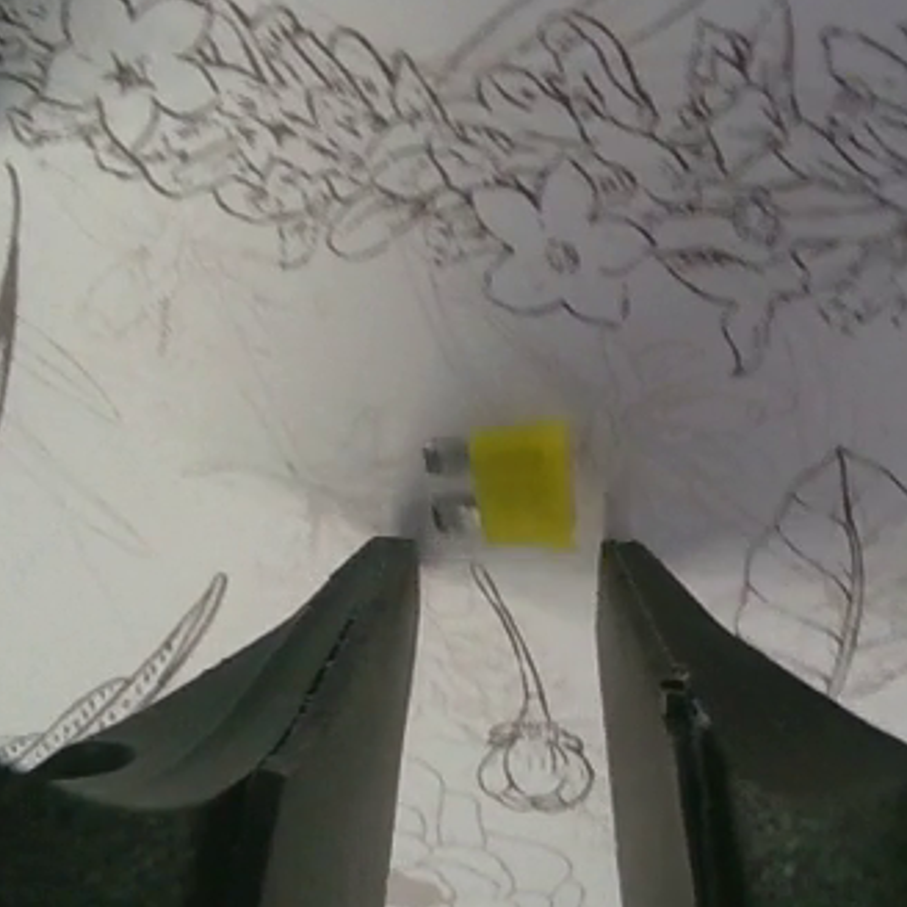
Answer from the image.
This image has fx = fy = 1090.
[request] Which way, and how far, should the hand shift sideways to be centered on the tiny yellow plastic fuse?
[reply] 6mm right.
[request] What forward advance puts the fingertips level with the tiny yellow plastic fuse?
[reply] 7mm.
